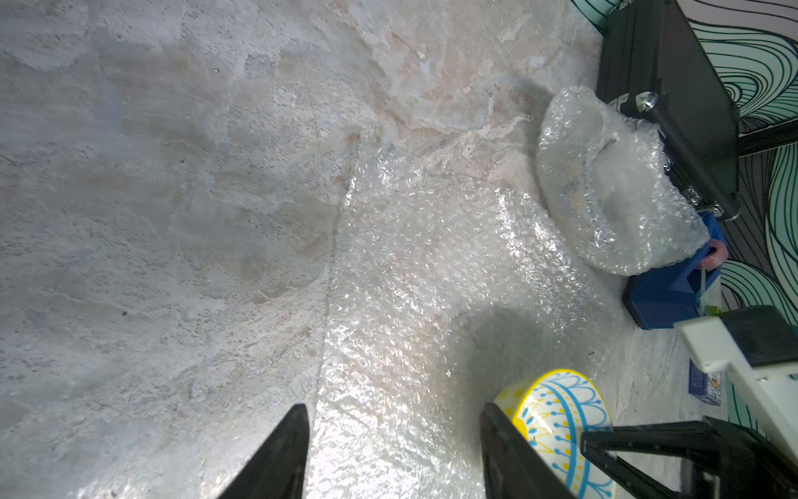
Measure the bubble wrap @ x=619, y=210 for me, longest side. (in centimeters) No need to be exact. 17cm
